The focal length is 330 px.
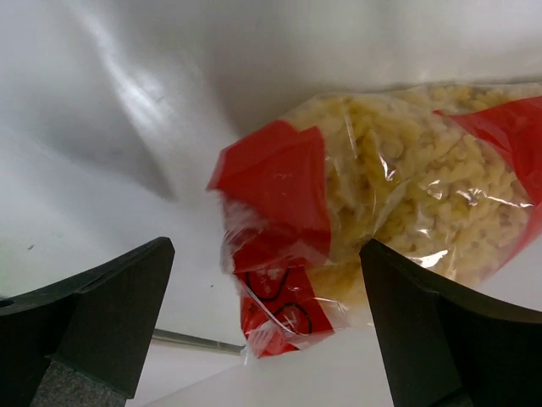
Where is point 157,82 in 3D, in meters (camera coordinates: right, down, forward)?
(-0.040, -0.039, 0.109)

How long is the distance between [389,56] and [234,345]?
0.349m

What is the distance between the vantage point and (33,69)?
0.095m

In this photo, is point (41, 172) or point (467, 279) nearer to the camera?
point (41, 172)

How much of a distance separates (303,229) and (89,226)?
0.106 m

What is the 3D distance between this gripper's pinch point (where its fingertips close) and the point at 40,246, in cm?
10.8

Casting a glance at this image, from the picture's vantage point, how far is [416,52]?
128 millimetres

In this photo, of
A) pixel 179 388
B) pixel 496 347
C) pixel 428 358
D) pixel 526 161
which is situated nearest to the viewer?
pixel 496 347

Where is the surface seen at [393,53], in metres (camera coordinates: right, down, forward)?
(0.044, -0.056, 0.126)

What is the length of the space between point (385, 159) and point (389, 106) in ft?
0.073

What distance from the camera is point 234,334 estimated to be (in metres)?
0.347

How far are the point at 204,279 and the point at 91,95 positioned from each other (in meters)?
0.152

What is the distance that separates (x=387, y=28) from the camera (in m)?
0.117

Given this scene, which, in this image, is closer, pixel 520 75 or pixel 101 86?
pixel 101 86

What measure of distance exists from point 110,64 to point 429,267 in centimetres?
14.0

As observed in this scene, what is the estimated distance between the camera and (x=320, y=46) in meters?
0.115

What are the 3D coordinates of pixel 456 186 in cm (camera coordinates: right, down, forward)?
(6.8, -0.6, 12.6)

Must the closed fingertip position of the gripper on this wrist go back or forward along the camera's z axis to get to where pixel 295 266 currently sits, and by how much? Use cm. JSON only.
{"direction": "back", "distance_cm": 1.9}

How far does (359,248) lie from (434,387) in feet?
0.188

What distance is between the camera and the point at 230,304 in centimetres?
28.1

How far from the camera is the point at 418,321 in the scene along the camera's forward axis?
0.287ft

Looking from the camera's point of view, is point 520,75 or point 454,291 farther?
point 520,75

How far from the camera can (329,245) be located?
0.395 feet

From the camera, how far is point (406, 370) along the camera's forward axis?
0.314 feet

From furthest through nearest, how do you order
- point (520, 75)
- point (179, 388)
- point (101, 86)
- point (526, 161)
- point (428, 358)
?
1. point (179, 388)
2. point (520, 75)
3. point (526, 161)
4. point (101, 86)
5. point (428, 358)

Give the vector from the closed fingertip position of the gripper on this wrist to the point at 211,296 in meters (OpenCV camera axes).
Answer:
(-0.046, 0.054, 0.106)

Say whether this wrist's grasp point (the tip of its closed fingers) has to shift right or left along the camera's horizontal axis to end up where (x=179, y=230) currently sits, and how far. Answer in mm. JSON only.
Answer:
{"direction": "left", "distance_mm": 47}
